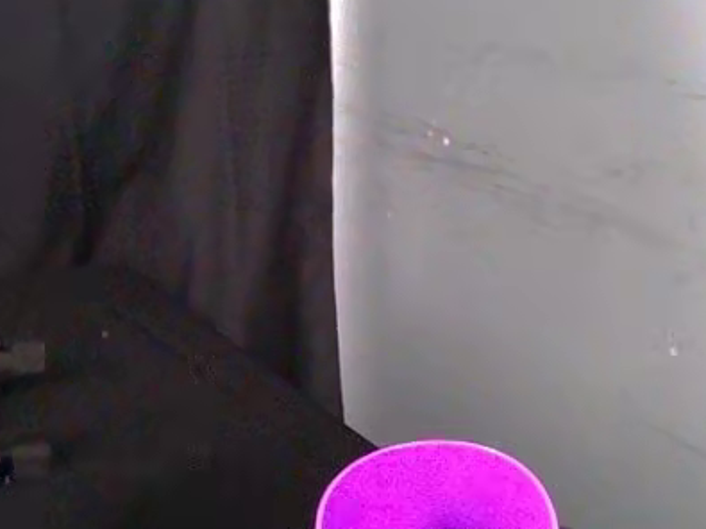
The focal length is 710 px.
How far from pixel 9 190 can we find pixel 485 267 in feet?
1.78

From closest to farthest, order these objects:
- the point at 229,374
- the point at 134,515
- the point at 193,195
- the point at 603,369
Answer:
1. the point at 134,515
2. the point at 229,374
3. the point at 603,369
4. the point at 193,195

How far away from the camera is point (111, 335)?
0.71 m

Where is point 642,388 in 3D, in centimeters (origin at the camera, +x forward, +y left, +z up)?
(68.5, -29.0, -12.4)

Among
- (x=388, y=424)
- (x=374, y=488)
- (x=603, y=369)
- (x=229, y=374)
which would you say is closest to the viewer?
(x=374, y=488)

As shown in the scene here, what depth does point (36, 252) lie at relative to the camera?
0.85 meters

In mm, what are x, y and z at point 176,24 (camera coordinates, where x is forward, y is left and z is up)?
(846, 206, 281)

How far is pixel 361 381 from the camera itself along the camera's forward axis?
104.4 cm

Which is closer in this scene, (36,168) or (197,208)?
(36,168)

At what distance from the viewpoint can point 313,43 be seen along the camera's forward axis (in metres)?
0.84

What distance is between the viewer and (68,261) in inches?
34.33

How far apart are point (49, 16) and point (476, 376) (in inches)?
24.71

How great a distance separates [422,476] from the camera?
6.23 inches

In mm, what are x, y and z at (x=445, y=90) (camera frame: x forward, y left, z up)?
(808, -106, 198)

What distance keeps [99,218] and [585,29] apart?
595mm

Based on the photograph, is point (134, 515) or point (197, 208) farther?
point (197, 208)

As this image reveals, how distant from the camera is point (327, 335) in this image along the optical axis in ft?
3.01

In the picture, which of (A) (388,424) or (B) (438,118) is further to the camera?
(A) (388,424)

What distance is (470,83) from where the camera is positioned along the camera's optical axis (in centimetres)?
77.9

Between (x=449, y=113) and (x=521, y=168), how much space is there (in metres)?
0.12

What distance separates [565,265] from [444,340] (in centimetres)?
21.7

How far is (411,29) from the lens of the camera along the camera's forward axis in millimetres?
830

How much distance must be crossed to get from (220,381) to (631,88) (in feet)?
1.50
